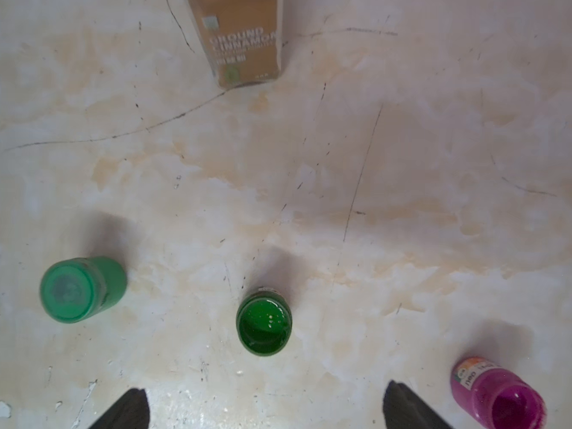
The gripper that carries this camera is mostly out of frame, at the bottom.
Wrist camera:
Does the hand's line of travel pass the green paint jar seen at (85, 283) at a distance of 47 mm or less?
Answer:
No
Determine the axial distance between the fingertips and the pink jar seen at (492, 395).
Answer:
42 mm
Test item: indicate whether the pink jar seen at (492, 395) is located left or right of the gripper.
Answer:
Right
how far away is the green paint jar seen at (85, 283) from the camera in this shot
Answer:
158 mm
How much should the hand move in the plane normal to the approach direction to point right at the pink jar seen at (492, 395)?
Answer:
123 mm right, then 52 mm down
